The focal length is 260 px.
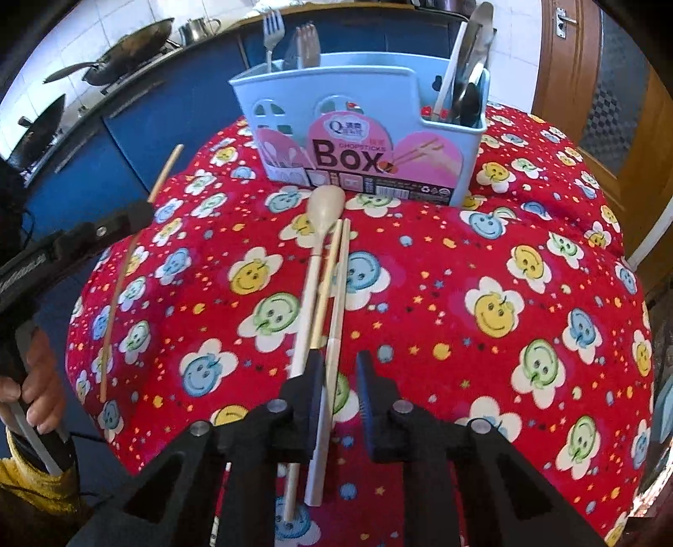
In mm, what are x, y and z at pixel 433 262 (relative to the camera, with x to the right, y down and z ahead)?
(59, -18, 151)

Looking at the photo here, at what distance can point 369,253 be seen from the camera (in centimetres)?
16.1

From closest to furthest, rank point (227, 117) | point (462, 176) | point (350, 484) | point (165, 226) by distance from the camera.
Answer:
point (350, 484) → point (462, 176) → point (165, 226) → point (227, 117)

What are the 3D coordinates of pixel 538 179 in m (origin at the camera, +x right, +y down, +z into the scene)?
(0.207, -0.117, 0.186)

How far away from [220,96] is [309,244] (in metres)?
0.606

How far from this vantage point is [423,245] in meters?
0.158

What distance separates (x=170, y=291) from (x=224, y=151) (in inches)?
8.66

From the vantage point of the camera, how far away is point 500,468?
48 millimetres

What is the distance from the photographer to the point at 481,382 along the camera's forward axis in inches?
4.41

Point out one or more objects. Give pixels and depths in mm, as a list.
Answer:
- cloth (504, 274): 141 mm
- wooden spoon (319, 222): 174 mm
- box (366, 126): 144 mm

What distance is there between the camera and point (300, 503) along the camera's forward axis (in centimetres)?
9.5

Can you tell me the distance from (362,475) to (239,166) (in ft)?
1.058

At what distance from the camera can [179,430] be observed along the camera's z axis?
12.0 centimetres

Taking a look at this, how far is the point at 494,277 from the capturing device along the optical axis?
14.1cm

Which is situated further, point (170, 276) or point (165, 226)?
point (165, 226)

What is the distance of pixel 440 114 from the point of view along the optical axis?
14.8cm

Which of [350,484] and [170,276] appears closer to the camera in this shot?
[350,484]

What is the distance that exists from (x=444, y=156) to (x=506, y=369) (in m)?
0.139
